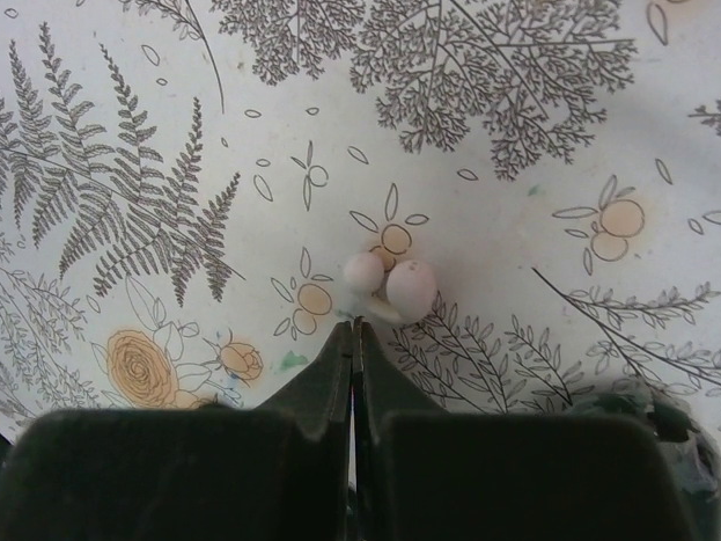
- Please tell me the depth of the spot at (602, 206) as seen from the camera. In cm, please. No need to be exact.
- Around 12 centimeters.
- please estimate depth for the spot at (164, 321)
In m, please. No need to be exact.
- About 0.18 meters.
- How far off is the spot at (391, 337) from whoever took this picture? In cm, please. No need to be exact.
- Roughly 15 centimeters.
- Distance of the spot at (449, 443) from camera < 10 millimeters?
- no
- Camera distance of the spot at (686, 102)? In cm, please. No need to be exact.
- The camera is 10 centimeters from the spot at (686, 102).
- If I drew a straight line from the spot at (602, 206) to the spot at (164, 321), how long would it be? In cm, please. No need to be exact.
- Around 16 centimeters.
